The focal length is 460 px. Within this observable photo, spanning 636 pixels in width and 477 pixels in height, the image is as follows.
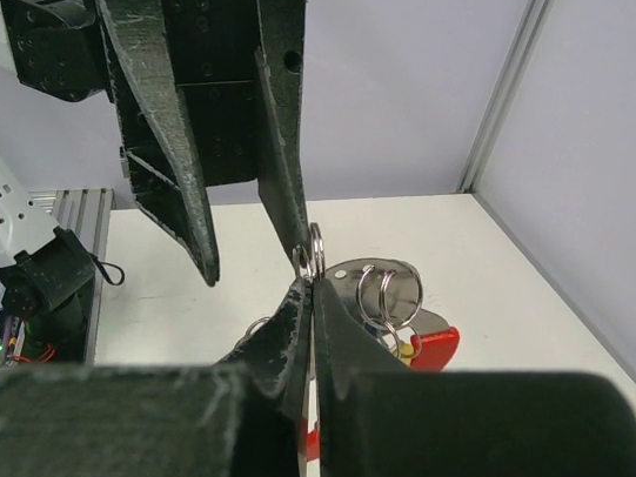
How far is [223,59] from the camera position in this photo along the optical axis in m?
0.193

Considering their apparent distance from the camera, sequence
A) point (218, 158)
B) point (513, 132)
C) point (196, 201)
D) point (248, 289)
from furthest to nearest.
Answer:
point (513, 132), point (248, 289), point (218, 158), point (196, 201)

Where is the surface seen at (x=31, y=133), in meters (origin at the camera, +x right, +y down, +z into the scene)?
(-0.447, -0.164, 0.705)

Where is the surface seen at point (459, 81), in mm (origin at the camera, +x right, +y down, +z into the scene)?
(263, -293, 847)

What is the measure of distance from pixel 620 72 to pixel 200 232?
72.8 cm

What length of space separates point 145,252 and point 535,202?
0.678 m

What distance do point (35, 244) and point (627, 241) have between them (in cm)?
76.6

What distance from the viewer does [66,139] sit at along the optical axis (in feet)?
2.382

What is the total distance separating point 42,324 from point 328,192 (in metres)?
0.567

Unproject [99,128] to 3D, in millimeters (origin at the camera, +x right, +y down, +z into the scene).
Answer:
(-351, -177, 729)

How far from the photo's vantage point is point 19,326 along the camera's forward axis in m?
0.570

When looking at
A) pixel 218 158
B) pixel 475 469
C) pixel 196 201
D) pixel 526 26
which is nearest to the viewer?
pixel 475 469

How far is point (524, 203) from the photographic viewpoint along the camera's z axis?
33.60 inches

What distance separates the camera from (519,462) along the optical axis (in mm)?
30

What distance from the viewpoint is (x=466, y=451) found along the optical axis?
31 millimetres

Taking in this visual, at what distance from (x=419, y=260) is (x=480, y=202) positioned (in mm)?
268

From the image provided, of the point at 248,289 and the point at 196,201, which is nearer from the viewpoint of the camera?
the point at 196,201

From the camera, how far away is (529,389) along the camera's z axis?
0.110 feet

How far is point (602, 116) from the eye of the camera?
685 millimetres

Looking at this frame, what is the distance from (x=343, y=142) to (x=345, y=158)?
3.4 cm

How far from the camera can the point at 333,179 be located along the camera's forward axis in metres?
0.917

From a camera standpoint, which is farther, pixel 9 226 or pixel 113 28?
pixel 9 226

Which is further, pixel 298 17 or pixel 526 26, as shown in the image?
pixel 526 26
